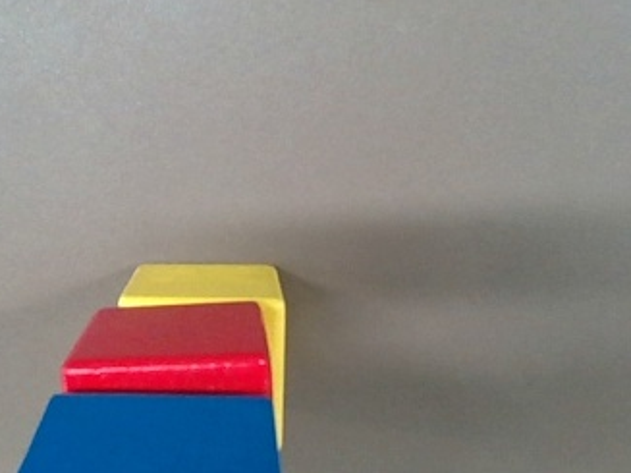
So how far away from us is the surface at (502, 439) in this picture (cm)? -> The camera is 28.9 centimetres from the surface at (502, 439).
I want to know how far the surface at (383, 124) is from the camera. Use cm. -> 26.3 centimetres from the camera.
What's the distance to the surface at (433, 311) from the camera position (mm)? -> Somewhere near 277 millimetres.
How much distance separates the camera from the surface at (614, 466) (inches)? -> It's about 11.6 inches away.
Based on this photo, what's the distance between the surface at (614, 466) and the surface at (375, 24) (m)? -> Just about 0.186 metres.
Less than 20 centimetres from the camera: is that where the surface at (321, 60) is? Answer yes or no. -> no
